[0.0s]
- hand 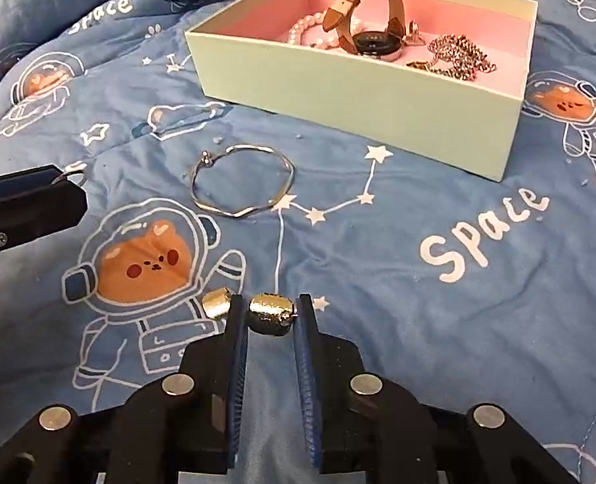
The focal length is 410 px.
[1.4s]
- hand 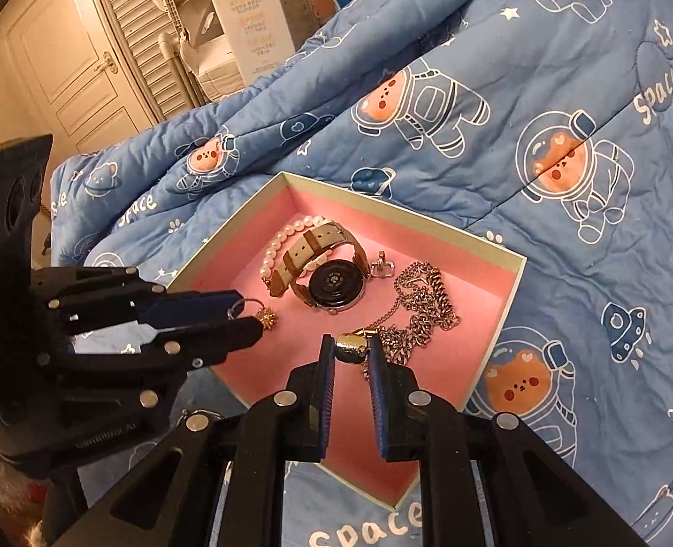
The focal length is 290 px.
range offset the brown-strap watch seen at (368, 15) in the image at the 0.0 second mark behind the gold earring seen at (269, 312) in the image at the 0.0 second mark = 7 inches
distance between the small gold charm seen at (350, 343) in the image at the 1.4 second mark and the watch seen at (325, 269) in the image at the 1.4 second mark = 4 inches
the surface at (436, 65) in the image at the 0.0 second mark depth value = 10 inches
